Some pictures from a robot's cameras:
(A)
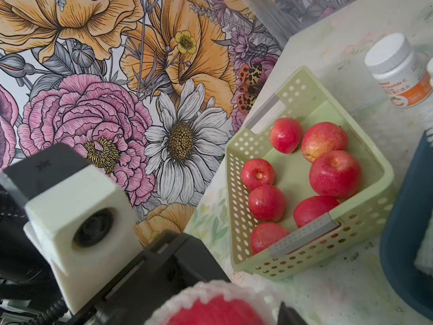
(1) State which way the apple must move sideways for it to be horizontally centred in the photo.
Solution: Left.
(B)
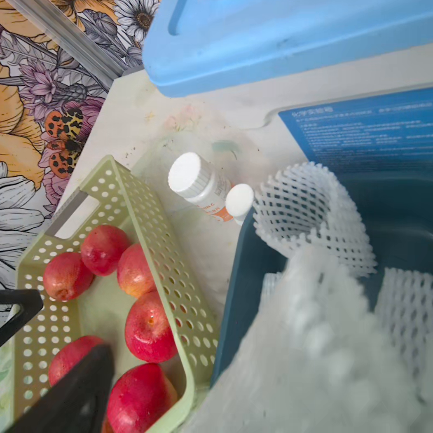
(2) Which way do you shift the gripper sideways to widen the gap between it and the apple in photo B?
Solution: Right.
